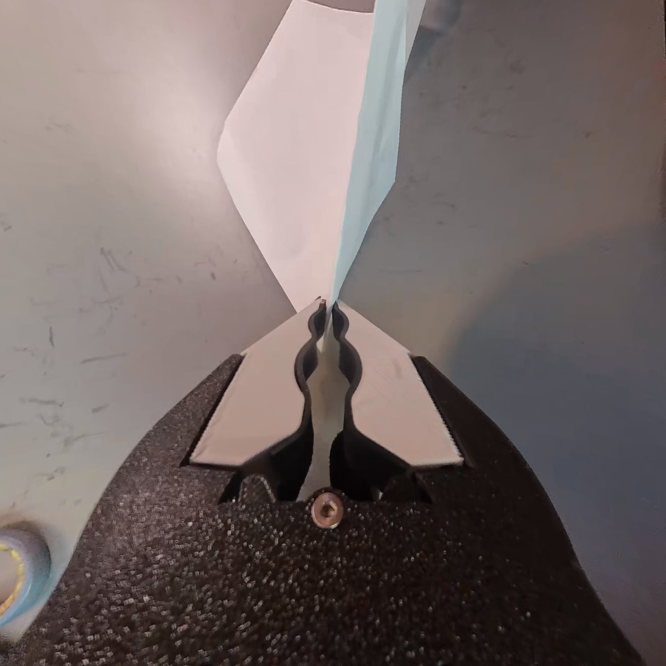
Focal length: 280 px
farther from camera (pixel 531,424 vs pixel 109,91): Pixel 109,91
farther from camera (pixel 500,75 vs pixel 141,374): Pixel 500,75
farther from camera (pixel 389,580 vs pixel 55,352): Pixel 55,352
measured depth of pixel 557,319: 15.6 centimetres
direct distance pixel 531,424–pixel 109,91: 37.3 centimetres
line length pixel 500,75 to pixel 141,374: 31.4 centimetres
